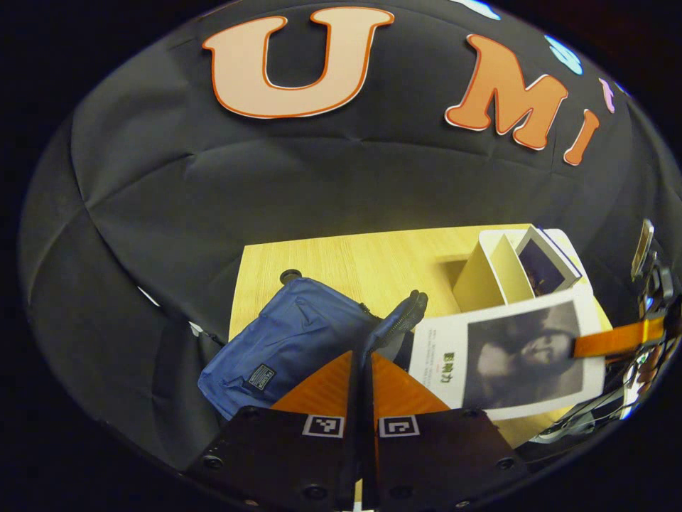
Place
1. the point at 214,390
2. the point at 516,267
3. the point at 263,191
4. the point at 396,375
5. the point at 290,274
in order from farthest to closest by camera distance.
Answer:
the point at 290,274, the point at 263,191, the point at 516,267, the point at 214,390, the point at 396,375

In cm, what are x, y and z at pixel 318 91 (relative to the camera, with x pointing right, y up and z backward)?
(-4.6, 33.0, -30.1)

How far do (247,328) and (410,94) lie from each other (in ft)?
1.80

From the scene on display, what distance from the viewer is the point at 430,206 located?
23.11 inches

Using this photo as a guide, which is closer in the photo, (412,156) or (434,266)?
(412,156)

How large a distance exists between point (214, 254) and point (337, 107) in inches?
20.82

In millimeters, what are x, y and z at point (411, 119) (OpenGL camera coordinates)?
(132, 304, -354)

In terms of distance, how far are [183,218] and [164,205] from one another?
0.07 m

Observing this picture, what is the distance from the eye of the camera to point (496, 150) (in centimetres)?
41.1

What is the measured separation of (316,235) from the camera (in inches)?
25.62

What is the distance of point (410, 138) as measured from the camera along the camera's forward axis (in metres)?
0.39

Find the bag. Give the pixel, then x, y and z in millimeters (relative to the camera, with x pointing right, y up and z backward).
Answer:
(289, 340), at (-86, -156, -340)

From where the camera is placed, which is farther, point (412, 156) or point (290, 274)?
point (290, 274)

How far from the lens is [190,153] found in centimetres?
35.6

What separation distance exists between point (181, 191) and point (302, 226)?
342 mm

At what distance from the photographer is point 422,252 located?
0.62 meters

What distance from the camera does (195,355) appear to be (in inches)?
20.83

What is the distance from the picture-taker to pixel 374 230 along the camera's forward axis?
66.1cm
